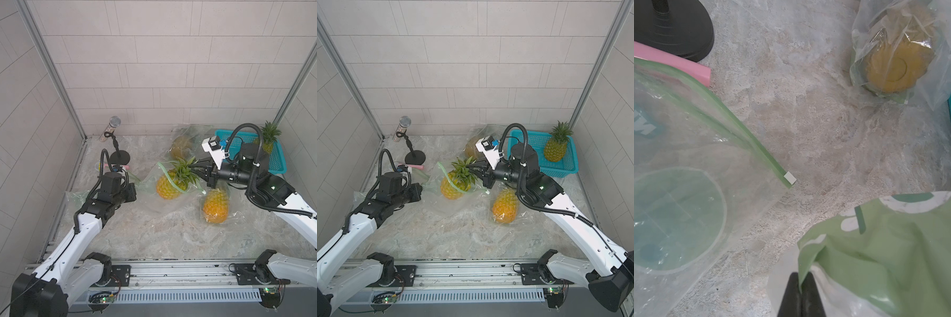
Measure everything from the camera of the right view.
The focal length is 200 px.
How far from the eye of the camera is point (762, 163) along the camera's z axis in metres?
0.25

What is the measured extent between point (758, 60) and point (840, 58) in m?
0.15

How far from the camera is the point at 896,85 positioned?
0.31 meters

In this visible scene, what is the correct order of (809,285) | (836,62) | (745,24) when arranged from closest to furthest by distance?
(809,285), (745,24), (836,62)

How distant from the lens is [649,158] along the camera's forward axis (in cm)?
21.2

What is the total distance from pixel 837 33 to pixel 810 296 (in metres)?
0.41

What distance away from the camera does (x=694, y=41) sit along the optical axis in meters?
0.26

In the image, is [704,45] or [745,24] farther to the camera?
[745,24]

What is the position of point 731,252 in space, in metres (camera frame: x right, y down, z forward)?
(-0.064, 0.095, 0.209)

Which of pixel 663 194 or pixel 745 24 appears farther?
pixel 745 24

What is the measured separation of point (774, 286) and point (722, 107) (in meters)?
0.20

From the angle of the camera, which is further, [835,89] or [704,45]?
[835,89]

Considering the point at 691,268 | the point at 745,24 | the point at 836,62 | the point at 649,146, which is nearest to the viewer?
the point at 691,268

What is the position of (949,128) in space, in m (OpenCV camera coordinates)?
(0.343, -0.060, 0.411)

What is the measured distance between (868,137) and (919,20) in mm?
160

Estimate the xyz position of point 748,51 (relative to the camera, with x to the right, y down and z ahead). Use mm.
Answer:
(-62, -144, 295)

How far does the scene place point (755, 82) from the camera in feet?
0.93

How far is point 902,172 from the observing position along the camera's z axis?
12.84 inches

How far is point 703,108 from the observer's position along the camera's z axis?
9.61 inches

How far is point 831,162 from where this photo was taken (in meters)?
0.28

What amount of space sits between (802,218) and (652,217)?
15.8 centimetres

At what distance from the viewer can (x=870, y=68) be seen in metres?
0.31

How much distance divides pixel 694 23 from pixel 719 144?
0.499 ft
